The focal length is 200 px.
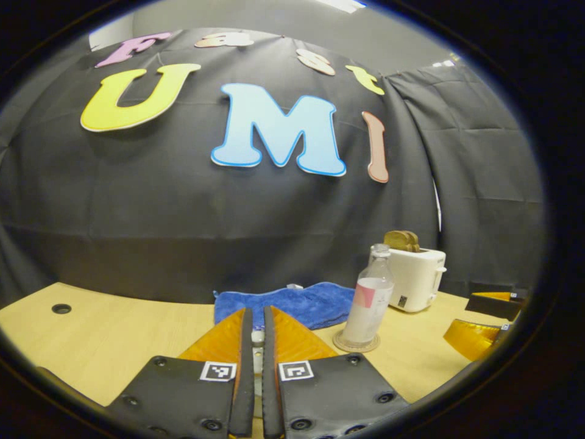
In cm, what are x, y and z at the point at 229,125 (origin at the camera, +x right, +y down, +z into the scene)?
(-15.0, -27.8, 42.9)

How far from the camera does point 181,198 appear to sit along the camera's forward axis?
1.241 ft

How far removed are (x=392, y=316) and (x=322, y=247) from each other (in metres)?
0.298

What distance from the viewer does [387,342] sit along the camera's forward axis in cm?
27.9

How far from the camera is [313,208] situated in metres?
0.526

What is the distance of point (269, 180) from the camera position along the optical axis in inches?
18.61

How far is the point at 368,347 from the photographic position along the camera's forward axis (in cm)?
27.0

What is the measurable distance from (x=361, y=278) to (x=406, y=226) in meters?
0.581

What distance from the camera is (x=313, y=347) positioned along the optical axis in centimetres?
8.2

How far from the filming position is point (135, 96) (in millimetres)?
296

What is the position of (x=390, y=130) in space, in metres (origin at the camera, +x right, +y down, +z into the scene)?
(0.458, -0.442, 0.705)

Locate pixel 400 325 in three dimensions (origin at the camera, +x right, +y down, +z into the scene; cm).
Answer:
(26.7, 26.8, 33.7)

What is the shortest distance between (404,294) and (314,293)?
0.805 feet

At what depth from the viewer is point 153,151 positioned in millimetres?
344

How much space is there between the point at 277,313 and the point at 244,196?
363 millimetres

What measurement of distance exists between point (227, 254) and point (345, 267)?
36.7 cm

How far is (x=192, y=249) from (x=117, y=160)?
0.316m

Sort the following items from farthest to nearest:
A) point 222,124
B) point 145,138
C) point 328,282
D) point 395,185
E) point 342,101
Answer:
point 395,185 > point 342,101 > point 328,282 > point 222,124 > point 145,138

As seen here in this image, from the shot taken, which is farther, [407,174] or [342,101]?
[407,174]

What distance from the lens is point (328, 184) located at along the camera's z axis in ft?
1.796

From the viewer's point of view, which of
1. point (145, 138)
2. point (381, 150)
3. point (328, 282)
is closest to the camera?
point (145, 138)

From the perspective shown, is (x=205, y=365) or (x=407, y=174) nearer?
(x=205, y=365)
